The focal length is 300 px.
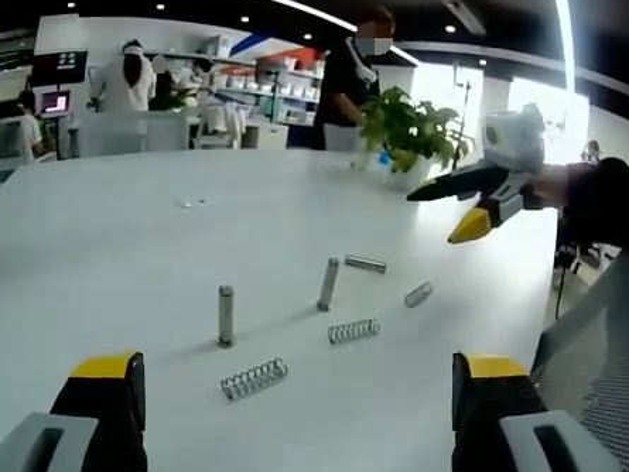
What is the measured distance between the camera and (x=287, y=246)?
0.45 metres

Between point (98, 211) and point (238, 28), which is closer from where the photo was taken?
point (98, 211)

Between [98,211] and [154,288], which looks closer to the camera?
[154,288]

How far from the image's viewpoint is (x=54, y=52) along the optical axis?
1.93m

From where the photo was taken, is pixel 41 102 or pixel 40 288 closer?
pixel 40 288

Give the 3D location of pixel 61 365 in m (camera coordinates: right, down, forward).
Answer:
(-0.197, 0.107, 0.156)

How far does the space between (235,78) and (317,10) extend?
1597 mm

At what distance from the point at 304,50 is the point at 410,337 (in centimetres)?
531.2

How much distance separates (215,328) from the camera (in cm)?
25.6

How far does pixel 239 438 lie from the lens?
0.16 m

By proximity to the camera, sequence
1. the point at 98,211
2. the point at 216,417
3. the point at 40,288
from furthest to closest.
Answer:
the point at 98,211, the point at 40,288, the point at 216,417

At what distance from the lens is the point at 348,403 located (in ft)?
0.68

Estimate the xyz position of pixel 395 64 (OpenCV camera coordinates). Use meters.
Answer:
(1.374, -2.749, 4.141)

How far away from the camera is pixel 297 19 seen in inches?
152.23

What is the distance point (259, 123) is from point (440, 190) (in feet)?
9.81

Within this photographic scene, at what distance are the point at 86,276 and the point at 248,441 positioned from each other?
261mm

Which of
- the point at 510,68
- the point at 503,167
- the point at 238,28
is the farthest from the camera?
the point at 238,28

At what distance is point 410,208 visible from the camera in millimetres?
784

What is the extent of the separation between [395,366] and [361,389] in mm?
47

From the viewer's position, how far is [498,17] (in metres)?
2.48

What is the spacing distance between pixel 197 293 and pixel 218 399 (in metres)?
0.14

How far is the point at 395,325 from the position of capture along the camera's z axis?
12.18 inches

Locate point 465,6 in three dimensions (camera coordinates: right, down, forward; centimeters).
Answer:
(188.9, -265.3, 240.2)
